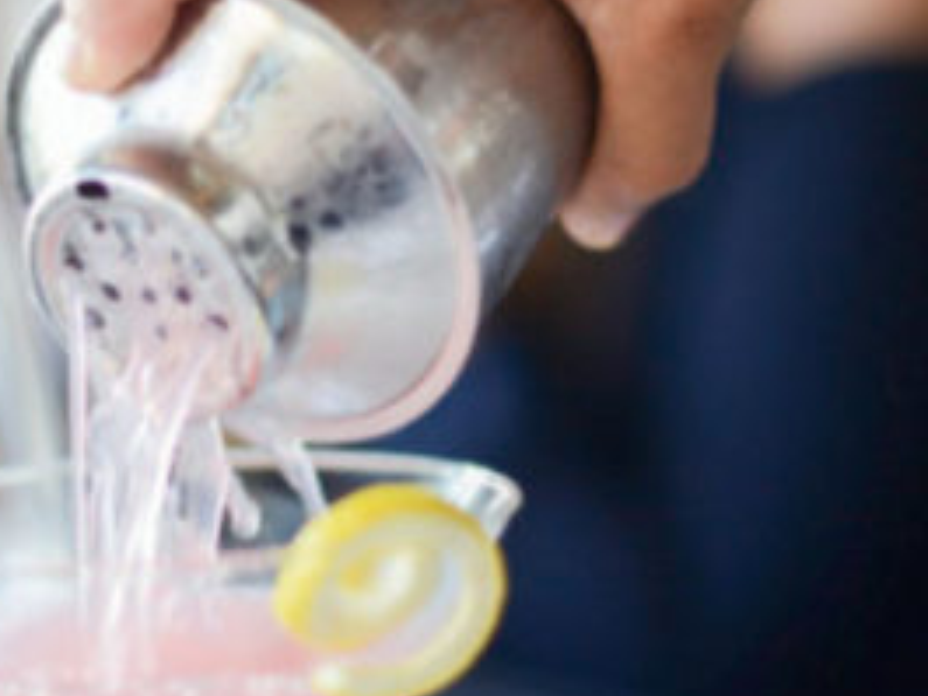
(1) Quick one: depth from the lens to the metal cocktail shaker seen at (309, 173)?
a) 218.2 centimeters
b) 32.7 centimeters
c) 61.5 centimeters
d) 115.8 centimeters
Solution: c) 61.5 centimeters
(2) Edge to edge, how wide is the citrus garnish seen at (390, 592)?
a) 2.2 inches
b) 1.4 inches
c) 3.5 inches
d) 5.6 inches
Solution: b) 1.4 inches
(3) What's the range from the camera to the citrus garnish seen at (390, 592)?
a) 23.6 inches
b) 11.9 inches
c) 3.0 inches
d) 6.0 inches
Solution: a) 23.6 inches
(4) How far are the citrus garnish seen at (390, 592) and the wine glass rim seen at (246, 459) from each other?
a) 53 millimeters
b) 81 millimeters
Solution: b) 81 millimeters
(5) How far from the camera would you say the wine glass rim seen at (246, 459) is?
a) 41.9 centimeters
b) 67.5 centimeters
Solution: b) 67.5 centimeters
